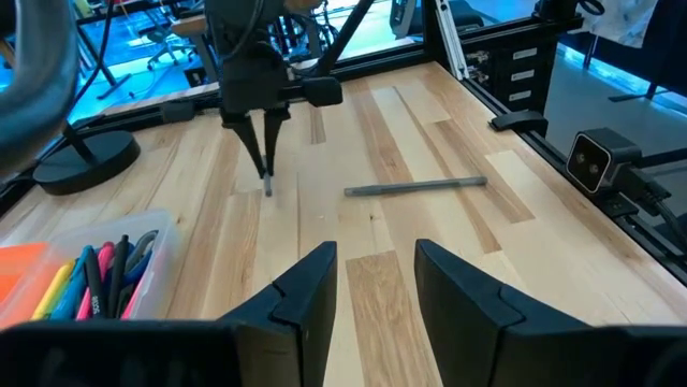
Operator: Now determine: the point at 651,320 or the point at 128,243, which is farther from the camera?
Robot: the point at 128,243
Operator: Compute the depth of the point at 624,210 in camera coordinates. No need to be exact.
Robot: 30 cm
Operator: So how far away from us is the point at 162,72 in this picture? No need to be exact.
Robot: 369 cm
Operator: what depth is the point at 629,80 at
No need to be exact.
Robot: 220 cm
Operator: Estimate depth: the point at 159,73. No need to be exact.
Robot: 372 cm
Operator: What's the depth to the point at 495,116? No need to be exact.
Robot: 47 cm
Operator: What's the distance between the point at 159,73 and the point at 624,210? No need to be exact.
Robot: 431 cm
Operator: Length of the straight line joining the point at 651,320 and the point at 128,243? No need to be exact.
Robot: 45 cm
